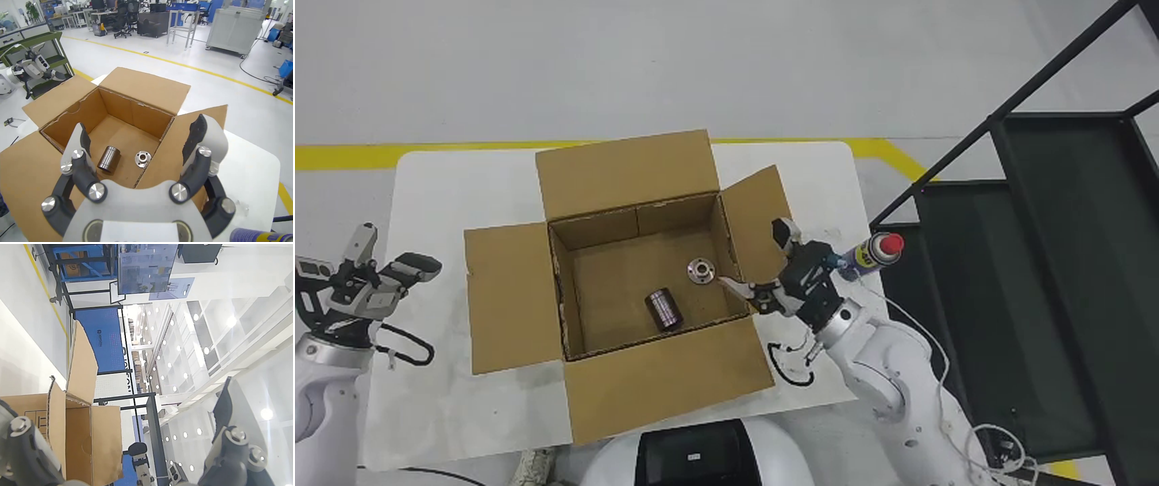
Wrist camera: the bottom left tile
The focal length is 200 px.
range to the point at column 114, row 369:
3514 mm
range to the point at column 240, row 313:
4713 mm
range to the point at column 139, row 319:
5822 mm
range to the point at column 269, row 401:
4763 mm
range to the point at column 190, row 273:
3302 mm
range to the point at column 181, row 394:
6308 mm
